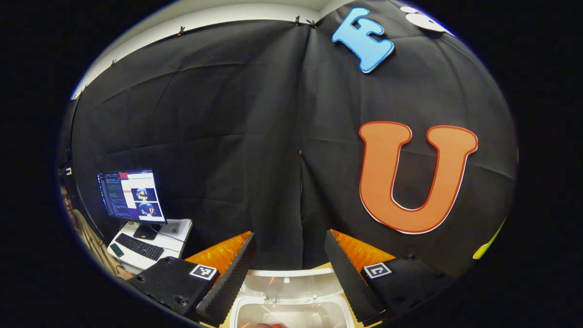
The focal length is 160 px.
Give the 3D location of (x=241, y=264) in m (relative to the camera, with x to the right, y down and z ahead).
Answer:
(-0.037, 0.083, 0.087)

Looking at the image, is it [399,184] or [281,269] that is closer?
[399,184]

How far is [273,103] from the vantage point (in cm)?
57.0

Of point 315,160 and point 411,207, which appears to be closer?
point 411,207

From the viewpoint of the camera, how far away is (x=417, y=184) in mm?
252

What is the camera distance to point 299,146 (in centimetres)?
62.4

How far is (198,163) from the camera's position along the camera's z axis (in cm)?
60.4

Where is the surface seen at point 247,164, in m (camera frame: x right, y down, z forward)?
(-0.180, 0.004, 0.624)

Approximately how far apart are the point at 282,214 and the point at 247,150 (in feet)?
1.177

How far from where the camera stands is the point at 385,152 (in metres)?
0.330

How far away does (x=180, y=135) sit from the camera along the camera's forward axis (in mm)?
546

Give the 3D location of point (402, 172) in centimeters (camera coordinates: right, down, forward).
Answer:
(25.4, 2.0, 28.8)

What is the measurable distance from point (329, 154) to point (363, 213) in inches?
9.54

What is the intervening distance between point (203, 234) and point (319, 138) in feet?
2.786

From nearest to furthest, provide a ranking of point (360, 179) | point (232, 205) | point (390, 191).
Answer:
point (390, 191), point (360, 179), point (232, 205)

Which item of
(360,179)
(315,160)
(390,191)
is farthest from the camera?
(315,160)

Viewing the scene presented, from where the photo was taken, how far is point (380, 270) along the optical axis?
58 millimetres

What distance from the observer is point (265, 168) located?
24.73 inches

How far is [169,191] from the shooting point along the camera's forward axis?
0.610m

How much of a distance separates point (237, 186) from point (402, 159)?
0.621m

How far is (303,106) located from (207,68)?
0.468 meters

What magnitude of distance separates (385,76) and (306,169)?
478 millimetres
